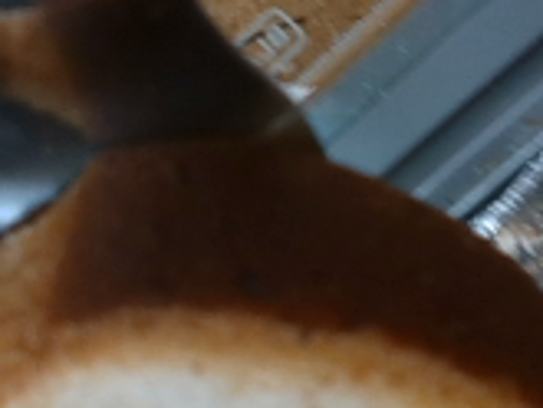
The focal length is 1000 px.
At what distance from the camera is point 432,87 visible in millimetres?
222

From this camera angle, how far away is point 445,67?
220 millimetres

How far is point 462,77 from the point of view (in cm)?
22.0

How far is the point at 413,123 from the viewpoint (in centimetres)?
22.5

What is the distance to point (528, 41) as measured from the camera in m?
0.215

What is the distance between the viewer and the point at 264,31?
28.9cm

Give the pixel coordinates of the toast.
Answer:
(212, 406)

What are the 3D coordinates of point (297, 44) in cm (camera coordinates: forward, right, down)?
(29.1, 0.8, -4.7)

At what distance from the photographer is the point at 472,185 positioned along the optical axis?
0.219 metres

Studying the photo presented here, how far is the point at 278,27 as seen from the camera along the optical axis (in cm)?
28.9
